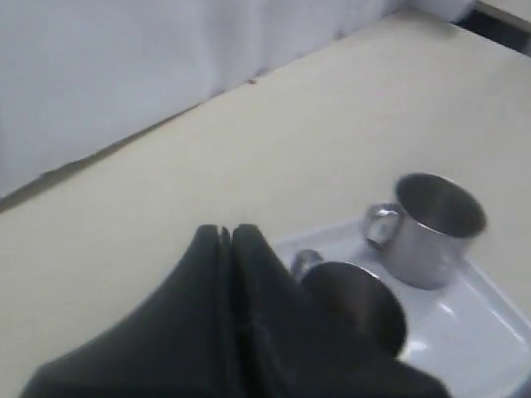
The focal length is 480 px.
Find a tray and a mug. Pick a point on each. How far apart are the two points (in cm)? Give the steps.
Tray: at (471, 338), depth: about 43.3 cm
Mug: at (425, 231), depth: about 42.7 cm
Difference across the image: about 10.6 cm
Depth difference = 43.3 - 42.7 = 0.6 cm
Total distance = sqrt(difference across the image^2 + depth difference^2) = sqrt(10.6^2 + 0.6^2) = 10.6 cm
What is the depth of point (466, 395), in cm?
39.0
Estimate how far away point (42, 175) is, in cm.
50.5
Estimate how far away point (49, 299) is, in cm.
40.3
